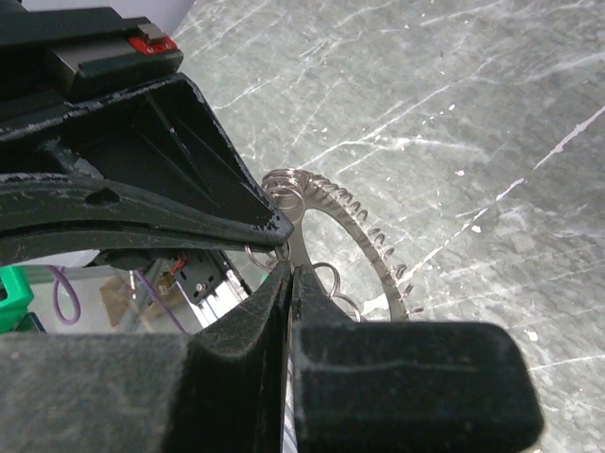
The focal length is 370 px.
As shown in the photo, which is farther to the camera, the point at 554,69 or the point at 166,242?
the point at 554,69

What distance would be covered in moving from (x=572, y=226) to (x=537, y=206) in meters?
0.034

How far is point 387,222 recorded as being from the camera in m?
0.412

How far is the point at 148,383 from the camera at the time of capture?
0.121ft

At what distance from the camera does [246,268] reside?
1.622 ft

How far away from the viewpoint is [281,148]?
477 mm

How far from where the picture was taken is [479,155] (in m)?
0.372

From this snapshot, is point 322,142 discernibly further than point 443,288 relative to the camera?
Yes

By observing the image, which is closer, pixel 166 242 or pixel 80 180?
pixel 80 180

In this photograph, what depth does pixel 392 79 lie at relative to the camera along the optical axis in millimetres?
415

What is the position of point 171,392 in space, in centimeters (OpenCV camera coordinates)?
(-1.4, 1.7, 3.7)

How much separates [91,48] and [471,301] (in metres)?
0.369

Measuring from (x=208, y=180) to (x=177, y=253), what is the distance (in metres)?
0.407

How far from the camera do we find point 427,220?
15.46 inches

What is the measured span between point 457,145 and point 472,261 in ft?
0.393

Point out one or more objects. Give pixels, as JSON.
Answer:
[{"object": "keyring", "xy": [369, 253]}]

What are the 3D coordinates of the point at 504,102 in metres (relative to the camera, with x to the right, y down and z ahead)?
(0.192, -0.120, 0.364)

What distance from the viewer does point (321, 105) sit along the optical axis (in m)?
0.453
